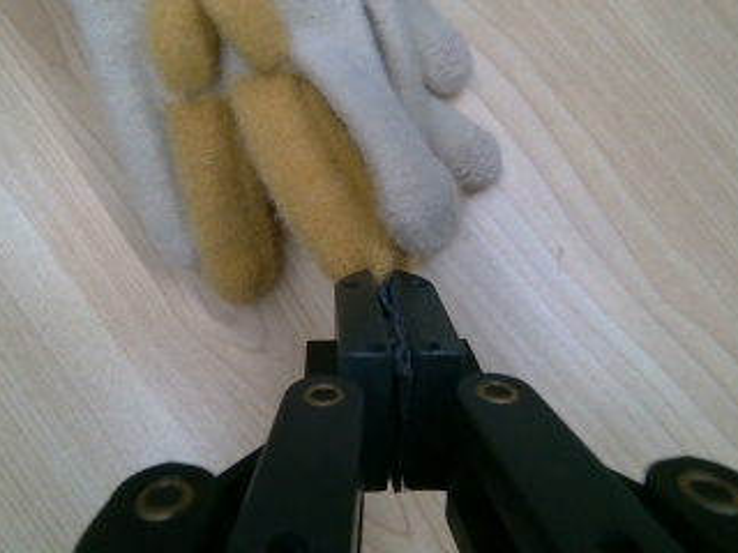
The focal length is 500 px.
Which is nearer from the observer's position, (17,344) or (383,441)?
(383,441)

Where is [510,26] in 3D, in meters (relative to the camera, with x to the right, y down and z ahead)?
(0.053, -0.094, 0.191)

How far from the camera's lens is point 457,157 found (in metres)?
0.17

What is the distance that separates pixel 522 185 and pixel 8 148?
0.580ft

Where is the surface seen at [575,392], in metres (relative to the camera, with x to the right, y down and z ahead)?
(0.071, 0.040, 0.177)

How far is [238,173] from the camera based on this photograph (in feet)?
0.46

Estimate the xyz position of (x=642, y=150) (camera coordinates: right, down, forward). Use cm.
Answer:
(10.2, -4.7, 19.3)

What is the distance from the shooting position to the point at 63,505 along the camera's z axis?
5.80 inches

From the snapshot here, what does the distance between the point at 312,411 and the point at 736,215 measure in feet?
0.65

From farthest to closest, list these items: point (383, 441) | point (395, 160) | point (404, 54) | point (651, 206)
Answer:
point (651, 206) → point (404, 54) → point (395, 160) → point (383, 441)

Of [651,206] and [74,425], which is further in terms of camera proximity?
[651,206]

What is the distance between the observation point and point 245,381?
159 millimetres

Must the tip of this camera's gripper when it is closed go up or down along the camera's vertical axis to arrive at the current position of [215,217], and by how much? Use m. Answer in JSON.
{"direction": "up", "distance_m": 0.023}

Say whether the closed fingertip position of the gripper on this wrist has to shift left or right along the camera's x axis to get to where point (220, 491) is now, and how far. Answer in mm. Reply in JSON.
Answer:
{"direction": "left", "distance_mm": 19}

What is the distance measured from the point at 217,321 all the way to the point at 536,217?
11.6 cm

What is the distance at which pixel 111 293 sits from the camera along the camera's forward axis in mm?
157

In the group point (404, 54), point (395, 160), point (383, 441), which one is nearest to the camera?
point (383, 441)

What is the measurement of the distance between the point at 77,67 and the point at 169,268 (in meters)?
0.08

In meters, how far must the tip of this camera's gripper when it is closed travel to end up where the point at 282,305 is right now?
0.06

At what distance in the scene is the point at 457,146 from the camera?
0.559 feet

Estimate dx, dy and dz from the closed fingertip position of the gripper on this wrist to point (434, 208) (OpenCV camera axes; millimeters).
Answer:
(13, -22, 4)

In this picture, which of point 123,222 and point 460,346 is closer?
point 460,346

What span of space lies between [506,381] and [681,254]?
5.90 inches

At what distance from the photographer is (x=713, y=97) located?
200mm

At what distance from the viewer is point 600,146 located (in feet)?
0.62

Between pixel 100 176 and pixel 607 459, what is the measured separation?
0.646 feet

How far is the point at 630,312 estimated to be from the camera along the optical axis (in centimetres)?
18.4
